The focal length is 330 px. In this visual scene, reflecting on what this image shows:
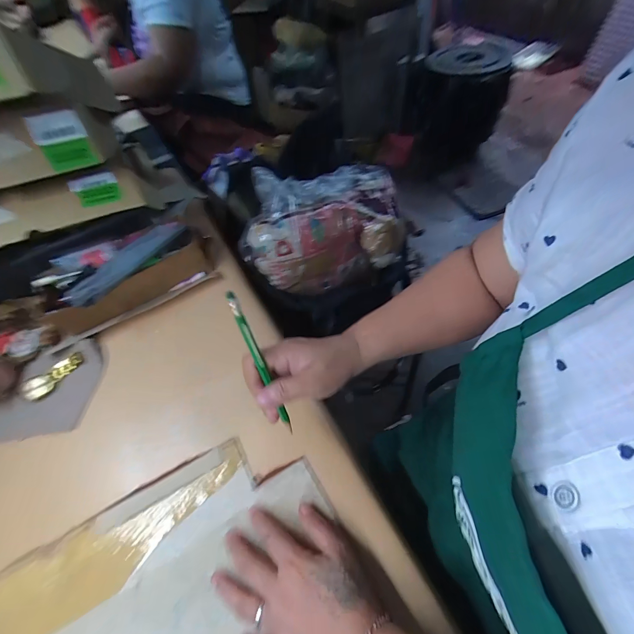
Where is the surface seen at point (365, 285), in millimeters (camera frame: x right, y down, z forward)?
(85, -56, 588)

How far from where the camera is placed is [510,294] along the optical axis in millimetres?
324

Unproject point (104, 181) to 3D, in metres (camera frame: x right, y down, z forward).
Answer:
(-0.287, -0.184, 0.449)

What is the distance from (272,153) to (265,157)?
0.019m

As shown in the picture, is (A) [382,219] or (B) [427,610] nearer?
(B) [427,610]

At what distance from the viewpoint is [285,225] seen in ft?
1.652

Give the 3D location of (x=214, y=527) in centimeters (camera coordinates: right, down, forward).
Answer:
(-10.0, 20.6, 32.6)

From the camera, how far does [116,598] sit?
0.300 metres

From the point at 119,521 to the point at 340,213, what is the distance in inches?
18.76

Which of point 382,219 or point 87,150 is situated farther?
point 382,219

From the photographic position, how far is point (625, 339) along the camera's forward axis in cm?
16.5

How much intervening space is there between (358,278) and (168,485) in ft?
1.347

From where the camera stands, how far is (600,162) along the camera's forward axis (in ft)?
0.596

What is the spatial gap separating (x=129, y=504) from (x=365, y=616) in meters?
0.247

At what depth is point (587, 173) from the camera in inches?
7.31

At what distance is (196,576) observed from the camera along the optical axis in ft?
1.000

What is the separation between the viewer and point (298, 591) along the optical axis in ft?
0.854

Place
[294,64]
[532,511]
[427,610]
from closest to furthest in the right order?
[532,511]
[427,610]
[294,64]

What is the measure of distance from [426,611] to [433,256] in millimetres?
1537

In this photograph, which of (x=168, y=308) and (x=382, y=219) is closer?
(x=168, y=308)

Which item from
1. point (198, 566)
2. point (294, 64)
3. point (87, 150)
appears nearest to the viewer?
point (198, 566)

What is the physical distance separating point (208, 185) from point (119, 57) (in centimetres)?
103.3

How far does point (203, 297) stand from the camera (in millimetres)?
488
